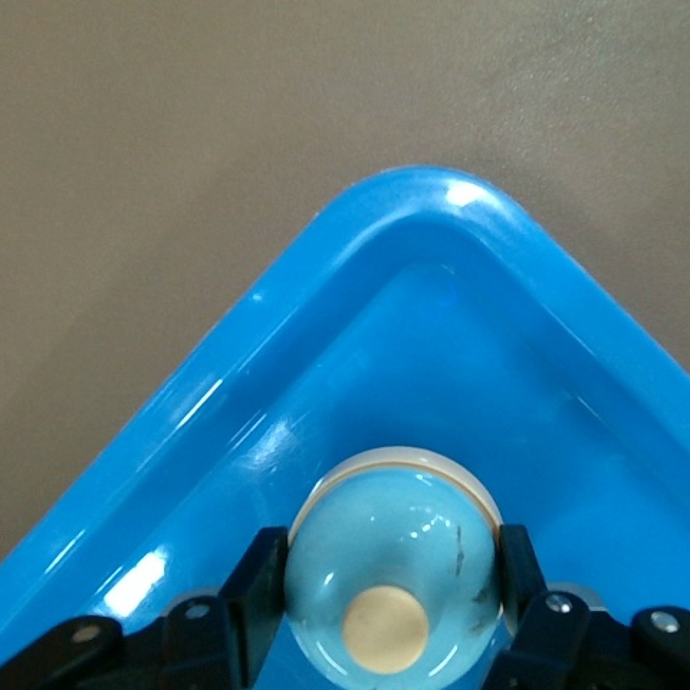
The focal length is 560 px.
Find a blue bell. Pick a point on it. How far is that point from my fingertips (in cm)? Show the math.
Where the fingertips would meet: pixel (391, 549), depth ≈ 16.4 cm
Blue bell: pixel (390, 568), depth ≈ 12.7 cm
Forward = object depth - fingertip depth = 12.7 - 16.4 = -3.7 cm
Right of the fingertips ≈ 0.2 cm
Down from the fingertips ≈ -0.9 cm
Straight-line distance = √(forward² + right² + down²) = √((-3.7)² + 0.2² + (-0.9)²) = 3.8 cm
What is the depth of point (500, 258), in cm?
14.8
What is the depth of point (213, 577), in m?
0.188
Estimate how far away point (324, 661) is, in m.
0.131
